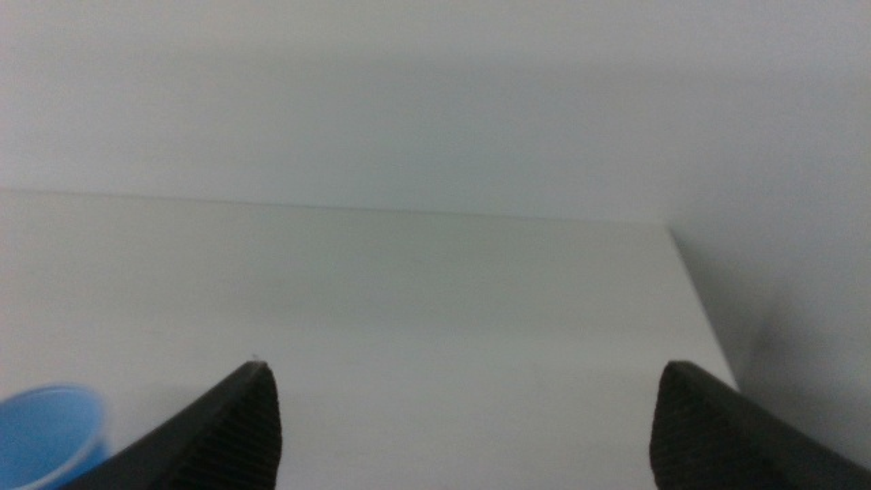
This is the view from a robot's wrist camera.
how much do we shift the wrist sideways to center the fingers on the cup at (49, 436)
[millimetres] Roughly 221 mm left for the cup at (49, 436).
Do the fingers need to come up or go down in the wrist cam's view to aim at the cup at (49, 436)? Down, in the image.
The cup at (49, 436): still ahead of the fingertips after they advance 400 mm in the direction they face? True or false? False.
